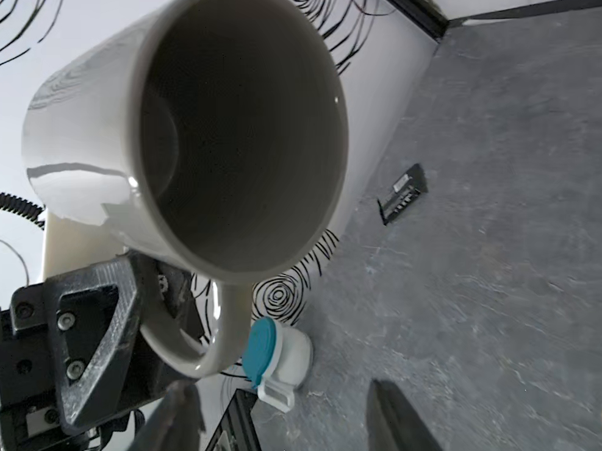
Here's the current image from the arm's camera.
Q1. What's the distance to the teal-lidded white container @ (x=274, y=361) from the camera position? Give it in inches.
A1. 24.5 inches

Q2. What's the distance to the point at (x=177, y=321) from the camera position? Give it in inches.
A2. 6.7 inches

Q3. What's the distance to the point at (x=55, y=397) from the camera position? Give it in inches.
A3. 8.0 inches

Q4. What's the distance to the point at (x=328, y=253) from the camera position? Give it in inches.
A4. 29.6 inches

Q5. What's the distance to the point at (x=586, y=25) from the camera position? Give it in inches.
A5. 17.9 inches

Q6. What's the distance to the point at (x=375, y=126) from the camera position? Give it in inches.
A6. 29.3 inches

